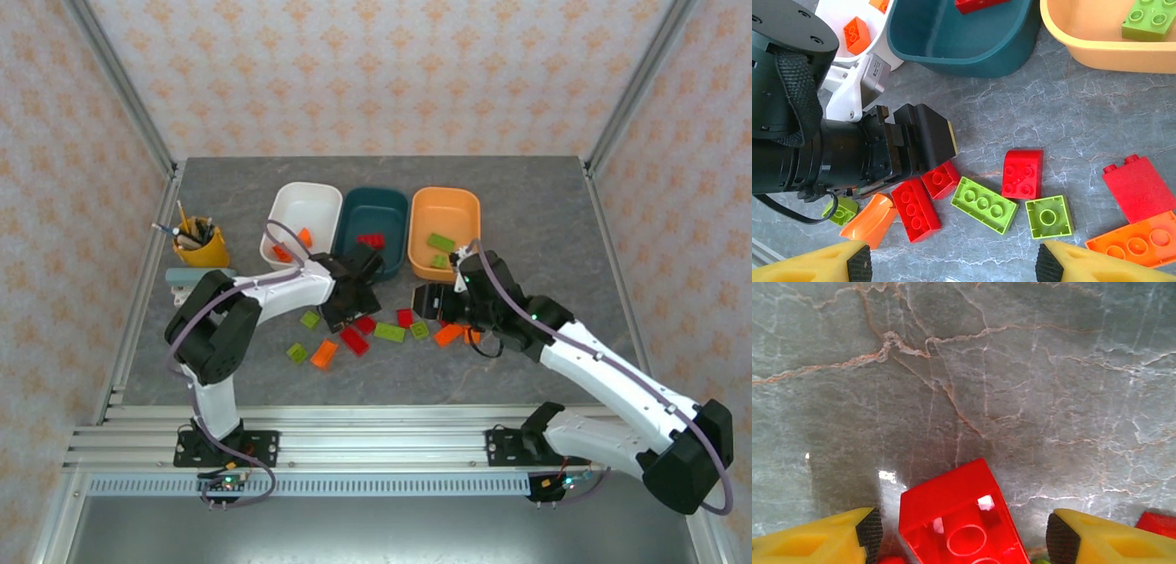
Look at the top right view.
### how far ahead of the gripper tips is the lime square near (1048, 217) along its axis
A: 7 cm
B: 11 cm
C: 20 cm
D: 34 cm
B: 11 cm

### Follow the gripper's pointing line: does it get within 5 cm of the lime square near (1048, 217)?
A: No
B: Yes
A: No

